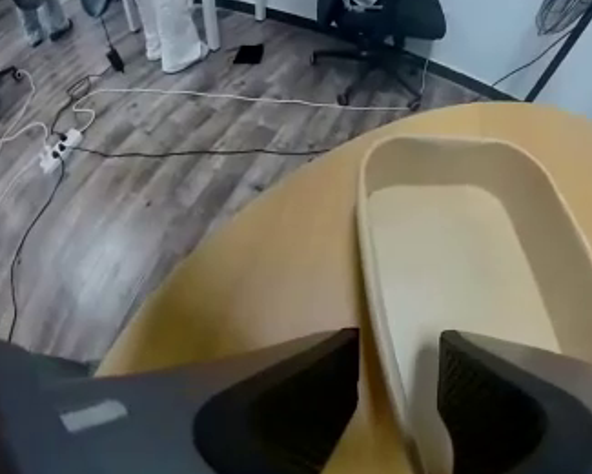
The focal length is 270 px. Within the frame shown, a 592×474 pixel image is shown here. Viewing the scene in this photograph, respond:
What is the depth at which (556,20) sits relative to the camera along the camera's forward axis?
538 millimetres

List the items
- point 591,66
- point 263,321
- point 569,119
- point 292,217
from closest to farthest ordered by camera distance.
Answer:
point 263,321 < point 292,217 < point 569,119 < point 591,66

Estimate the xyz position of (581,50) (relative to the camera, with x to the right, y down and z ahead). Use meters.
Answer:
(1.351, -0.959, 0.683)

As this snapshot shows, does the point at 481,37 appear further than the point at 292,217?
Yes

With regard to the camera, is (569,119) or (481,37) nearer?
(569,119)

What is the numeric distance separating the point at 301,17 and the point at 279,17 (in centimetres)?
15.9

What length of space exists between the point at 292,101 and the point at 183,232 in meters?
0.740

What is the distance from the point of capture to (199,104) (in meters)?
1.221

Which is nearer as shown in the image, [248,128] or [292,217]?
[292,217]

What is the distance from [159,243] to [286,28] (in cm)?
147.5

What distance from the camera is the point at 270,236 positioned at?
0.509 feet

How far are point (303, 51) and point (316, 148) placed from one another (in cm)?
75.0

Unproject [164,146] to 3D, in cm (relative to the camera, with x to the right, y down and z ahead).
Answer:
(-53.9, -33.8, 111.6)

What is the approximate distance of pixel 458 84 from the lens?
1.327 meters

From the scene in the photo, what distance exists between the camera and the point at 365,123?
3.848 feet

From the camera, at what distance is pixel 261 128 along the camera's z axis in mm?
1154

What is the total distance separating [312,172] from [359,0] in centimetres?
125.2

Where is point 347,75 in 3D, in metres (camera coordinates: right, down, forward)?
(0.221, -0.855, 1.323)

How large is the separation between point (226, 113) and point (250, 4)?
1033 millimetres

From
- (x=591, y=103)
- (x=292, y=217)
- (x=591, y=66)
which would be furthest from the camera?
(x=591, y=103)

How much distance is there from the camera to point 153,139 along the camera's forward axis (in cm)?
113.5

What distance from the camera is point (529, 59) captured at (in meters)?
0.938

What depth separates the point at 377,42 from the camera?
38.52 inches
